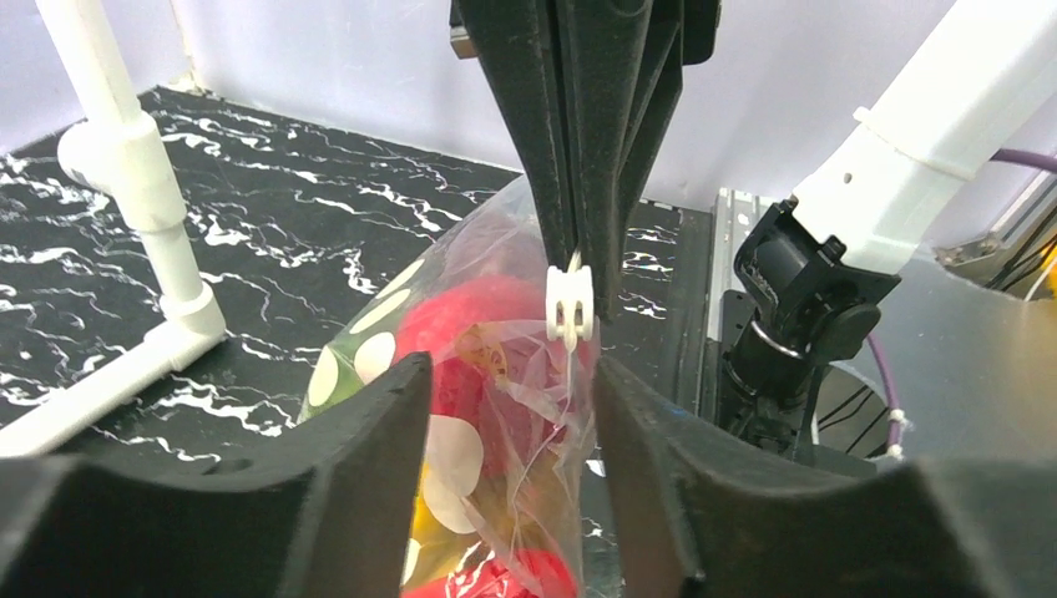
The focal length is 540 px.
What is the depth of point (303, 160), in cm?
61.5
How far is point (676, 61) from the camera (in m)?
0.152
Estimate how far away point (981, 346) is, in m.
0.492
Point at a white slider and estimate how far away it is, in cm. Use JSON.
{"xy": [570, 305], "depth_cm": 13.4}
